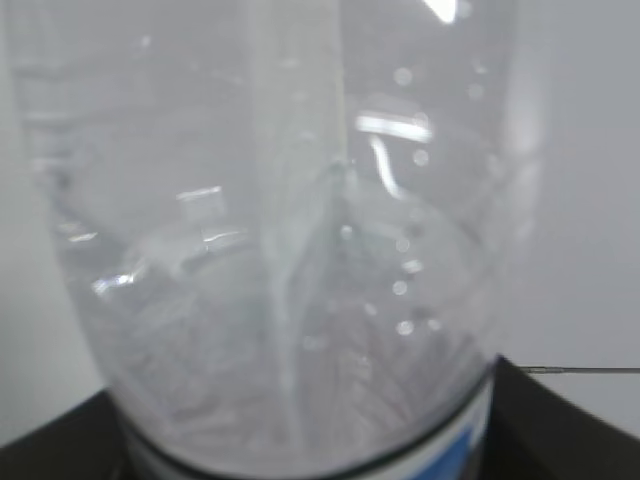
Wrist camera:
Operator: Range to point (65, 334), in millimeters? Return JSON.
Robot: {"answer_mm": 241}
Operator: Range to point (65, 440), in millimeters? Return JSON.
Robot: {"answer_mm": 66}
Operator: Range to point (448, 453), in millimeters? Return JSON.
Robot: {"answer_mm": 84}
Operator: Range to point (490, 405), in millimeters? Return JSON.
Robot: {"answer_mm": 75}
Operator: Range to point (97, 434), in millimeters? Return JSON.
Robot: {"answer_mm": 67}
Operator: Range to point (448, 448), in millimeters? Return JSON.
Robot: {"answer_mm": 84}
